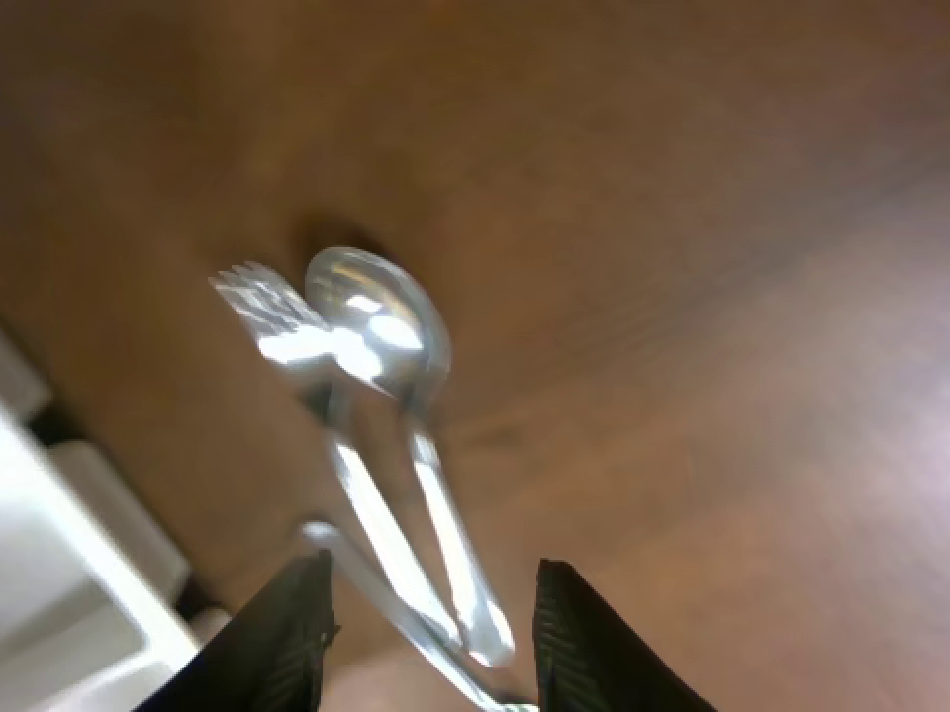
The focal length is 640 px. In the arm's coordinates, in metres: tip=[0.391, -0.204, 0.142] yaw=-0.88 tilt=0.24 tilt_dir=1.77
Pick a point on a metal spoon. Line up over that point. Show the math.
Metal spoon: at (365, 295)
Where the gripper would land: (514, 322)
Error right in the image ≈ -0.055 m
Error up in the image ≈ 0.009 m
Image right, in the arm's axes = (cos(yaw), sin(yaw)) = (cos(-0.88), sin(-0.88)) = (0.637, -0.771)
Image up, in the arm's axes = (-sin(yaw), cos(yaw)) = (0.771, 0.637)
Move = error right × image right + error up × image up = -0.055 × (0.637, -0.771) + 0.009 × (0.771, 0.637) = (-0.028, 0.048) m
Goal = tip + move = (0.391, -0.204) + (-0.028, 0.048) = (0.363, -0.156) m
Distance to move = √((-0.028)² + 0.048²) = 0.056 m
Already lined up (within 0.02 m)? 0.056 ≥ 0.02, so no
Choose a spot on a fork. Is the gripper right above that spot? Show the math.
Fork: at (285, 327)
Where the gripper would land: (514, 322)
Error right in the image ≈ -0.090 m
Error up in the image ≈ -0.007 m
Image right, in the arm's axes = (cos(yaw), sin(yaw)) = (cos(-0.88), sin(-0.88)) = (0.637, -0.771)
Image up, in the arm's axes = (-sin(yaw), cos(yaw)) = (0.771, 0.637)
Move = error right × image right + error up × image up = -0.090 × (0.637, -0.771) + (-0.007) × (0.771, 0.637) = (-0.063, 0.065) m
Goal = tip + move = (0.391, -0.204) + (-0.063, 0.065) = (0.328, -0.139) m
Distance to move = √((-0.063)² + 0.065²) = 0.091 m
Lined up (within 0.02 m)? 0.091 ≥ 0.02, so no
